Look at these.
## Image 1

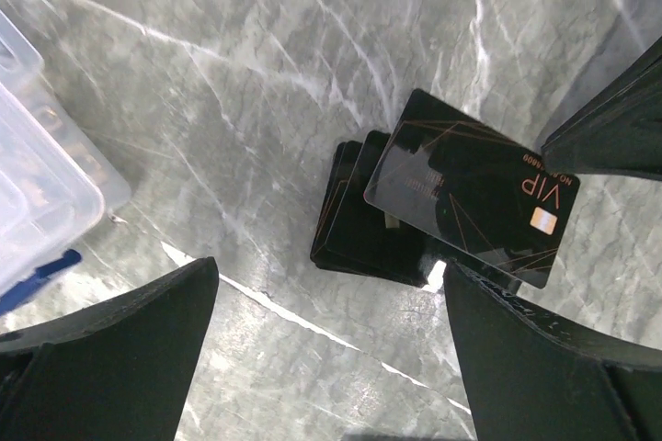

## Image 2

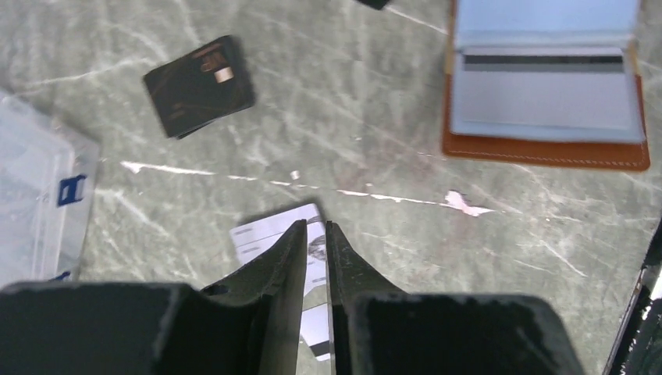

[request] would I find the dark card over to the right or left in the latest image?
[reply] Left.
